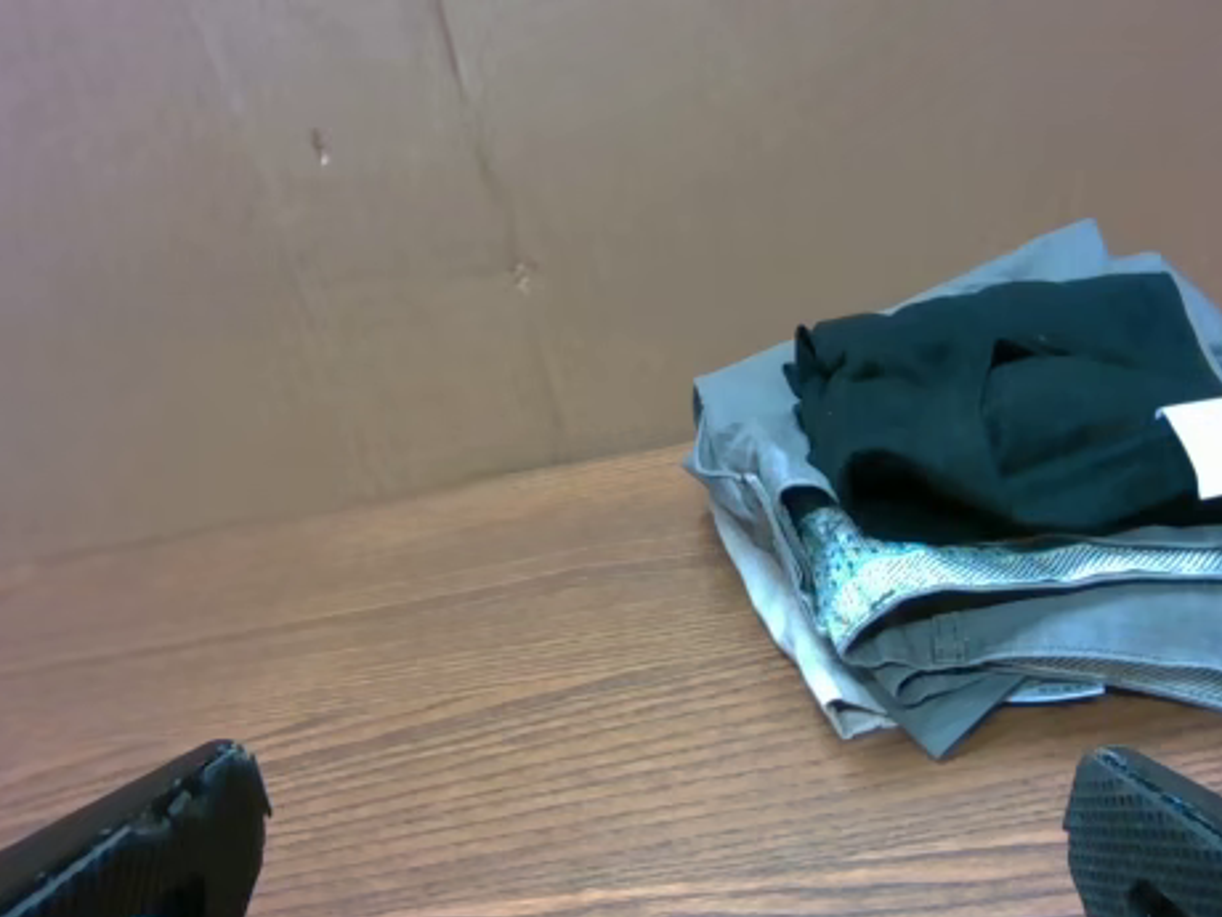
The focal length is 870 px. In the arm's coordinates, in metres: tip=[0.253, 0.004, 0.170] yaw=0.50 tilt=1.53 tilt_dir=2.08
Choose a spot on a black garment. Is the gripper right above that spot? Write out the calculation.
Black garment: at (981, 397)
Where the gripper would land: below the picture
Gap right in the picture ~ 0.108 m
Gap up in the picture ~ 0.242 m
Picture right, in the arm's axes = (cos(yaw), sin(yaw)) = (cos(0.50), sin(0.50)) = (0.878, 0.479)
Picture up, in the arm's axes = (-sin(yaw), cos(yaw)) = (-0.479, 0.878)
Move = gap right * picture right + gap up * picture up = 0.108 * (0.878, 0.479) + 0.242 * (-0.479, 0.878) = (-0.021, 0.264) m
New position = tip + move = (0.253, 0.004) + (-0.021, 0.264) = (0.232, 0.268) m
Distance to move = sqrt((-0.021)**2 + 0.264**2) = 0.265 m
Lined up (within 0.02 m)? 0.265 >= 0.02, so no
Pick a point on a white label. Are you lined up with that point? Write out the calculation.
White label: at (1212, 426)
Where the gripper would land: below the picture
Gap right in the picture ~ 0.179 m
Gap up in the picture ~ 0.210 m
Picture right, in the arm's axes = (cos(yaw), sin(yaw)) = (cos(0.50), sin(0.50)) = (0.878, 0.479)
Picture up, in the arm's axes = (-sin(yaw), cos(yaw)) = (-0.479, 0.878)
Move = gap right * picture right + gap up * picture up = 0.179 * (0.878, 0.479) + 0.210 * (-0.479, 0.878) = (0.057, 0.270) m
New position = tip + move = (0.253, 0.004) + (0.057, 0.270) = (0.310, 0.274) m
Distance to move = sqrt(0.057**2 + 0.270**2) = 0.276 m
Lined up (within 0.02 m)? 0.276 >= 0.02, so no
